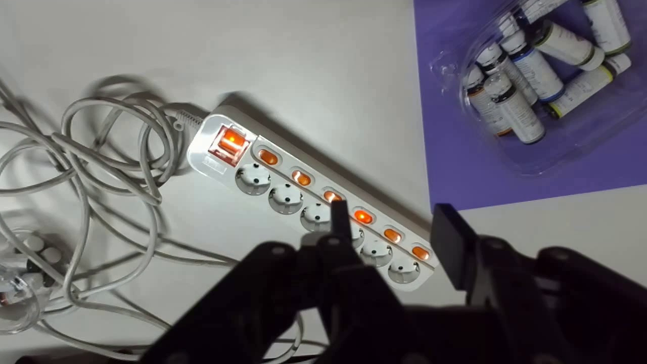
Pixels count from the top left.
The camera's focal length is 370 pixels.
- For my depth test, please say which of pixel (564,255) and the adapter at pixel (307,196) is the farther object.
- Farther: the adapter at pixel (307,196)
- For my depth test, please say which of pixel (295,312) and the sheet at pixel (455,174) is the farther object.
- Farther: the sheet at pixel (455,174)
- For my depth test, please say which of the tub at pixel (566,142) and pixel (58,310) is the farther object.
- Farther: pixel (58,310)
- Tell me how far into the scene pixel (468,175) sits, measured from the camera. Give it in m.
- Maybe 0.432 meters.
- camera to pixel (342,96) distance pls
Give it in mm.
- The camera is 399 millimeters from pixel (342,96).
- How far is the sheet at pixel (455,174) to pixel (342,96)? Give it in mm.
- 159 millimeters or so.
